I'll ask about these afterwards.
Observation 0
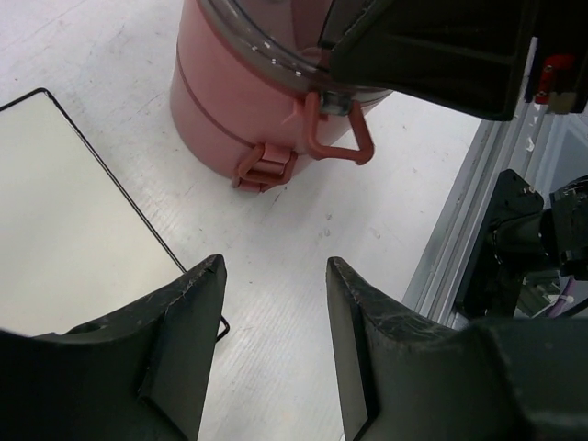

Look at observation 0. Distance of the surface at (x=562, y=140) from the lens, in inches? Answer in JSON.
{"estimate_in": 20.0}
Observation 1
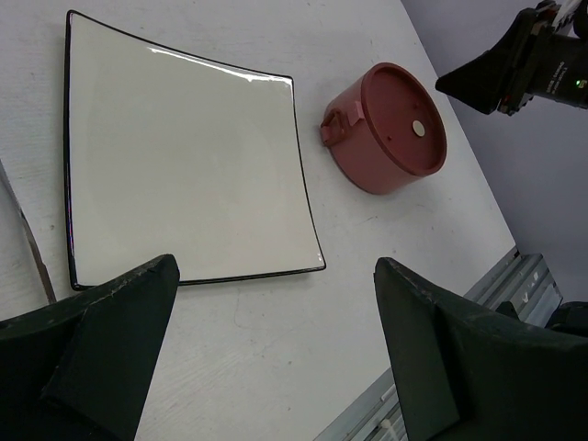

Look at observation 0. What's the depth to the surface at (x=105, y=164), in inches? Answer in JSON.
{"estimate_in": 10.8}
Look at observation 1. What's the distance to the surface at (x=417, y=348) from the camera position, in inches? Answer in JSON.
{"estimate_in": 4.0}
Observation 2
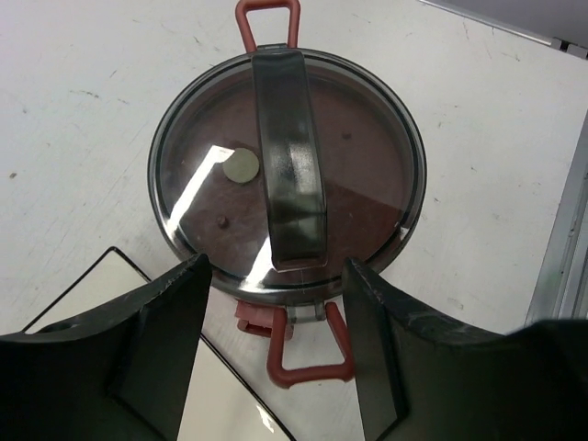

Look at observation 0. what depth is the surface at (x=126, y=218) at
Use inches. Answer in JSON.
{"estimate_in": 10.3}
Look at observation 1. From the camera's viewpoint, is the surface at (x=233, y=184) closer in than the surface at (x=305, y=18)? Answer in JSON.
{"estimate": true}
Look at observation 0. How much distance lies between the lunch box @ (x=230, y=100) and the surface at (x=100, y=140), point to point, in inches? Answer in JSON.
{"estimate_in": 5.1}
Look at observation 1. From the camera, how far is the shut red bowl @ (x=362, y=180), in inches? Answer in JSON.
{"estimate_in": 17.0}
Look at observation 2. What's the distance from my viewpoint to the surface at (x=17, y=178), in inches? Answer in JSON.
{"estimate_in": 13.7}
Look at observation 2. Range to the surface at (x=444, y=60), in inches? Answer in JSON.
{"estimate_in": 15.3}
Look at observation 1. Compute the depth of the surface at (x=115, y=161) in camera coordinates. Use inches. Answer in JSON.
{"estimate_in": 10.7}
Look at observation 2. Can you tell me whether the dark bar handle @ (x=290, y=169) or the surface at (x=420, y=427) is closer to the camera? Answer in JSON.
{"estimate": "surface at (x=420, y=427)"}
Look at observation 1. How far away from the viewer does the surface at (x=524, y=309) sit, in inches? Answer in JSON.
{"estimate_in": 23.6}
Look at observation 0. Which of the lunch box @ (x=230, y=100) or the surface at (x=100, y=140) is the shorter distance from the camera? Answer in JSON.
{"estimate": "lunch box @ (x=230, y=100)"}
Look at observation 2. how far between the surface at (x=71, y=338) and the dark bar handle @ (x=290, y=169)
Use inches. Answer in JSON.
{"estimate_in": 3.9}
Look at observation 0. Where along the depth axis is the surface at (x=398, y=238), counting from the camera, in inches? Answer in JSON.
{"estimate_in": 14.3}
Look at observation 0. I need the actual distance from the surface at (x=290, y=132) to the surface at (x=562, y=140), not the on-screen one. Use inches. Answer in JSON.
{"estimate_in": 19.3}
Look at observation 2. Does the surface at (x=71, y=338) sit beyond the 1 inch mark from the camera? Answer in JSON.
{"estimate": true}
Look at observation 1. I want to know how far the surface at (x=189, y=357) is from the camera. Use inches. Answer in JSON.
{"estimate_in": 10.9}
